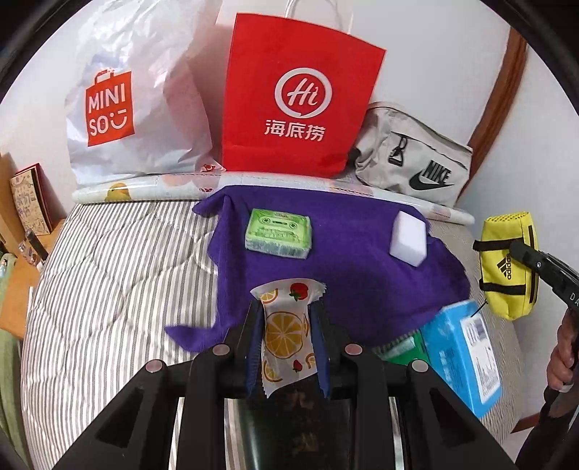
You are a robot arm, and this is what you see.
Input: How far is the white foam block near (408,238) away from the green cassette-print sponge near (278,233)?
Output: 0.187 m.
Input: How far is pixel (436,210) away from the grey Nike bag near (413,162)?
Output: 0.124 m.
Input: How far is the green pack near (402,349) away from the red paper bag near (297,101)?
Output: 0.367 m.
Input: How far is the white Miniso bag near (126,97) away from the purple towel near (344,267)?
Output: 0.357 m.
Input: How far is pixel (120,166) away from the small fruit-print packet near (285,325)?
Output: 0.308 m.
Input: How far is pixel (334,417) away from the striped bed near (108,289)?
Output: 0.261 m.
